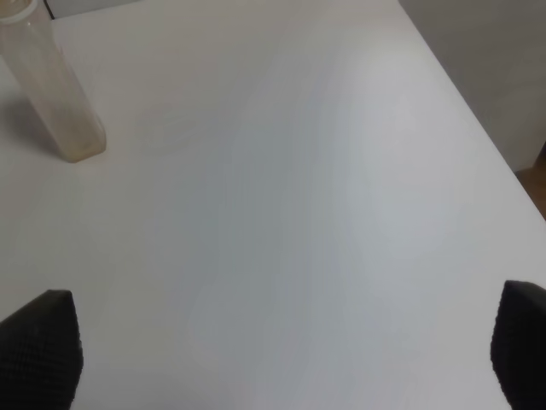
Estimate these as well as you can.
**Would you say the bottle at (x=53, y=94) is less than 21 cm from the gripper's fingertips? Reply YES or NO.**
NO.

